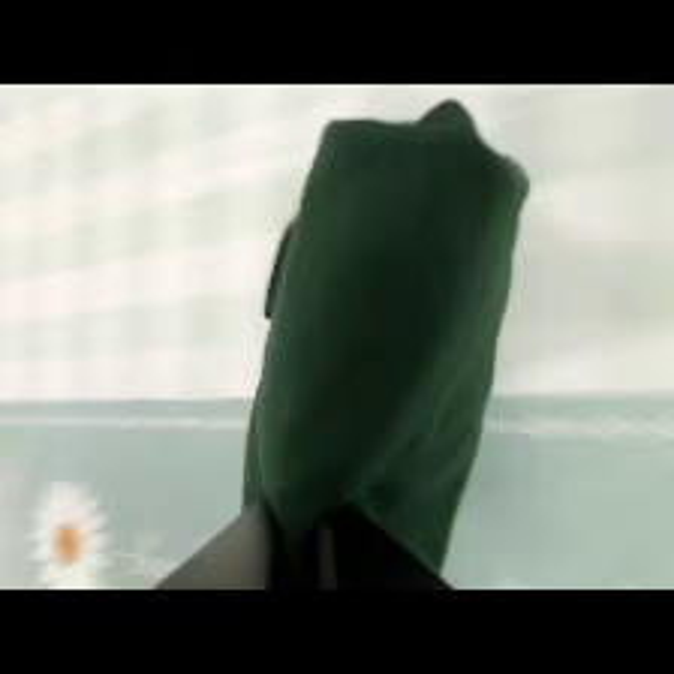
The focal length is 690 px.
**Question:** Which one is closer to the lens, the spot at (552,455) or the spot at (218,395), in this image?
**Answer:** the spot at (552,455)

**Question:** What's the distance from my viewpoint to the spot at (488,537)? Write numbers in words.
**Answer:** forty centimetres

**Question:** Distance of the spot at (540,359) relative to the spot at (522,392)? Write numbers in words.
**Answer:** two centimetres

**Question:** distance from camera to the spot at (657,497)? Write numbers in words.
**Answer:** thirty-four centimetres

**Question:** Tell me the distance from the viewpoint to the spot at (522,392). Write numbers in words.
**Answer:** thirty-eight centimetres

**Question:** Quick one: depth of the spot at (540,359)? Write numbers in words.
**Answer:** thirty-eight centimetres

